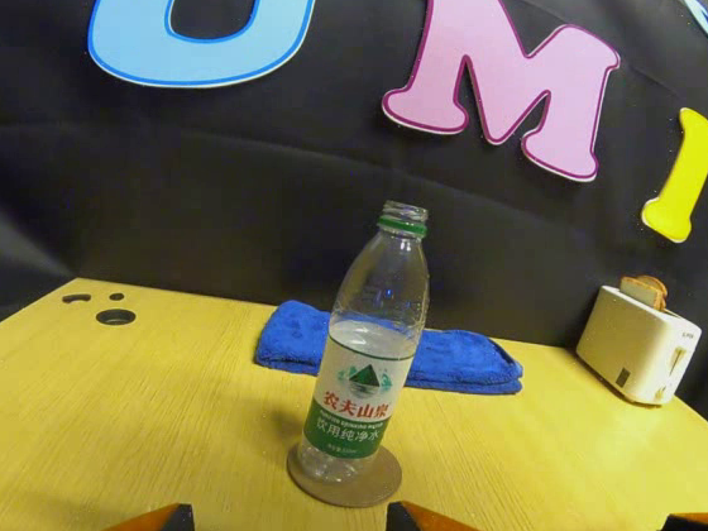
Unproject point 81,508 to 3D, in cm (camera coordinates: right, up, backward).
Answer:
(-17.4, -17.7, -17.3)

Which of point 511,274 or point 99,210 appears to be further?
point 511,274

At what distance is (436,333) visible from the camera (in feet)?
1.952

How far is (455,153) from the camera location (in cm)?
53.4

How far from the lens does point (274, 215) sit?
539 millimetres

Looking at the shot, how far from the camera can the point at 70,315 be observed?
0.445 meters

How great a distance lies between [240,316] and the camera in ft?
1.835

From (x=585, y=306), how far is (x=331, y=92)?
608 millimetres

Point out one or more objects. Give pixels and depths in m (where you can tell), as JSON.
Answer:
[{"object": "folded blue towel", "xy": [472, 358], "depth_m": 0.534}, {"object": "white toaster", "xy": [635, 345]}, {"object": "wooden table", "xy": [42, 434], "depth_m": 0.227}, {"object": "uncapped clear water bottle", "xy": [373, 358]}, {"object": "round coaster", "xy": [378, 486], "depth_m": 0.275}]

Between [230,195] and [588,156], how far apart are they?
55.0cm

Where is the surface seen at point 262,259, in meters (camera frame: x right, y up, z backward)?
(-0.129, 0.011, -0.563)

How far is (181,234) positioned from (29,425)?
0.361m

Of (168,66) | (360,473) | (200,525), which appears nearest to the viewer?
(200,525)

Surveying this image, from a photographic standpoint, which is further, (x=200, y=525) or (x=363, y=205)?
(x=363, y=205)

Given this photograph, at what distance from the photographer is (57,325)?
16.13 inches

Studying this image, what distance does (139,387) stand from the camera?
13.23 inches

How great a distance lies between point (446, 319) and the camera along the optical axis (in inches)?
25.40

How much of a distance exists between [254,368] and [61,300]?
333 millimetres
